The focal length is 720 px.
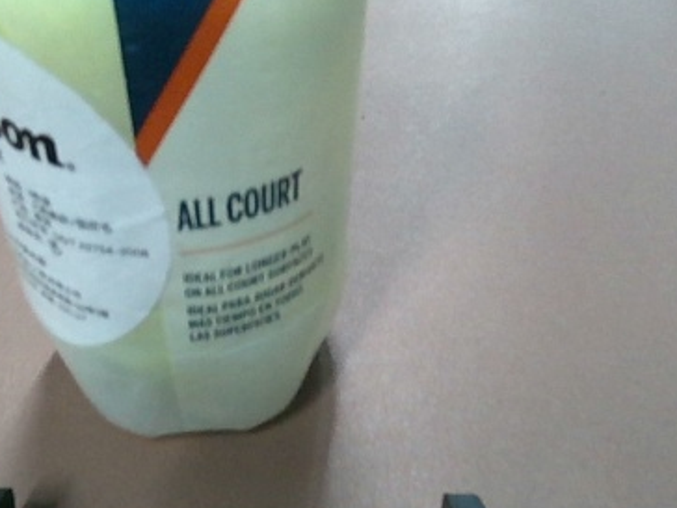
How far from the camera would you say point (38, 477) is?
15.7 centimetres

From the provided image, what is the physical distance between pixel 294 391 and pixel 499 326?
6.4cm

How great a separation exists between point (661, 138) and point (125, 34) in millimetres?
234

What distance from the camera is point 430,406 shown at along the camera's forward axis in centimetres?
17.9

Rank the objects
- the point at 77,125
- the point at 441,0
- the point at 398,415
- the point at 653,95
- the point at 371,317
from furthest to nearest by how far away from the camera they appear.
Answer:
the point at 441,0, the point at 653,95, the point at 371,317, the point at 398,415, the point at 77,125

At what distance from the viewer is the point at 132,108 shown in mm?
101

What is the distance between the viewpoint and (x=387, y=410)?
0.177 metres

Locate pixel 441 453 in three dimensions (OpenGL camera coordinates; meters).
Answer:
(0.024, -0.046, -0.170)

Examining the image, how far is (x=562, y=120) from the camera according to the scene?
0.921 feet

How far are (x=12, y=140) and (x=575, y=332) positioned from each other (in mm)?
152

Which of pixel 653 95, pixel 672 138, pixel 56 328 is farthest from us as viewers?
pixel 653 95

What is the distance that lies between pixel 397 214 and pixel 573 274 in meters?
0.056

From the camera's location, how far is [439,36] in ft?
1.076

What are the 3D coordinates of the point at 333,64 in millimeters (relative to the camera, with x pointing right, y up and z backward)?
(-1, 30, -114)

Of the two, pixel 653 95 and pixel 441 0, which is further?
pixel 441 0

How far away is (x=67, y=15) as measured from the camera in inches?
3.58

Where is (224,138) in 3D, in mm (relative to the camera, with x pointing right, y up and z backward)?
(-17, 17, -108)

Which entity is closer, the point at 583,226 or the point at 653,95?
the point at 583,226

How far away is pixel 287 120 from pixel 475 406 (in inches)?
3.90

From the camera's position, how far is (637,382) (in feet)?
0.622

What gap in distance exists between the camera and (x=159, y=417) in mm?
157

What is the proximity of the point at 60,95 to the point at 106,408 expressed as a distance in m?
0.084

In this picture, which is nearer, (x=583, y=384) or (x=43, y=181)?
(x=43, y=181)
